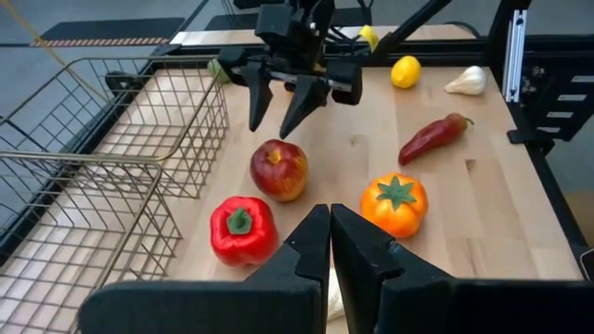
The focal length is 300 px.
Fingertips to the red pepper @ 244,236, what's the distance? Use cm. Round it. 23
